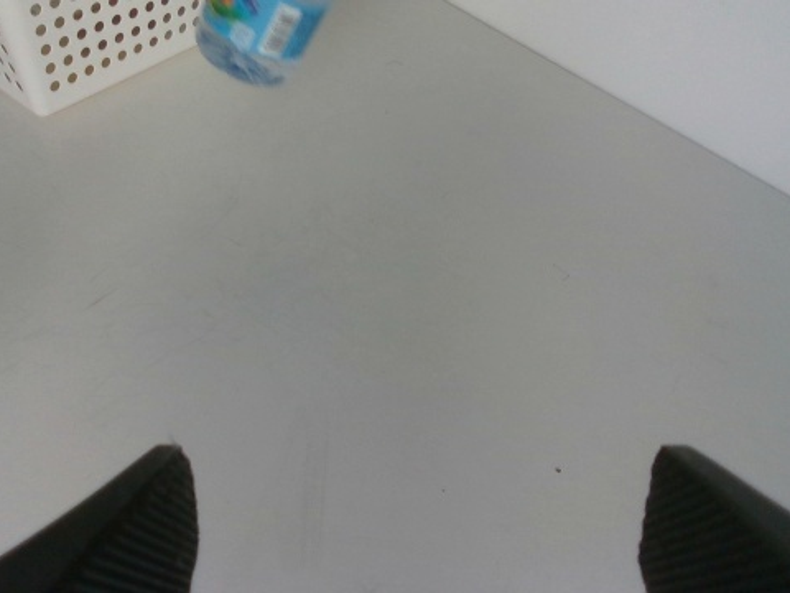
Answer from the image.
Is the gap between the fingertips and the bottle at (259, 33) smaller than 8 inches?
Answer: no
